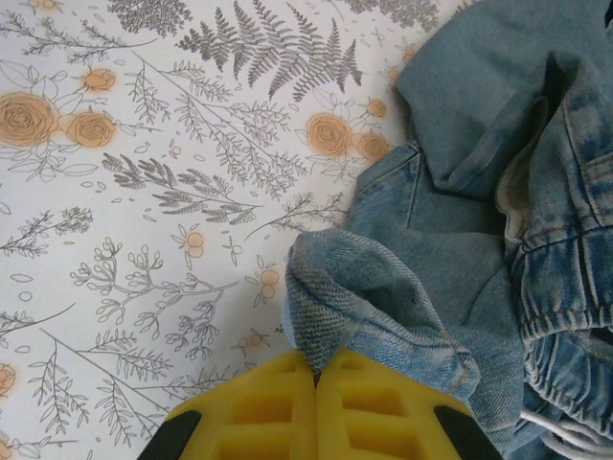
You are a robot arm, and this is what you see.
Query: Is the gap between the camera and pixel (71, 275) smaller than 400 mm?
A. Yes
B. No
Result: A. Yes
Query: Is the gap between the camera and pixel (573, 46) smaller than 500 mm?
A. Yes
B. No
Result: A. Yes
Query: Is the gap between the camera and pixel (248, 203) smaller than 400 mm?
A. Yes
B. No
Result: A. Yes
